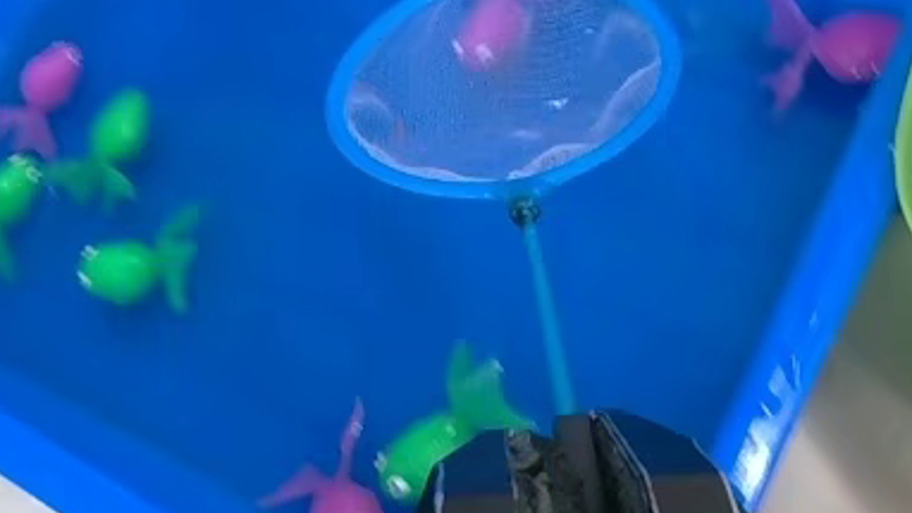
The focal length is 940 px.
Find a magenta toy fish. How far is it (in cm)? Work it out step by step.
Location: (51, 77)
Edge pixels: (17, 152), (49, 47)
Apparent size = √((49 - 17)² + (152 - 47)²) = 110 px
Physical size ≈ 3.4 cm
Distance = focal length · physical size / apparent size = 940 · 3.4 / 110 = 29.1 cm
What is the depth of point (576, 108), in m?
0.188
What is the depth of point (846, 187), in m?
0.153
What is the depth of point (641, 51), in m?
0.178
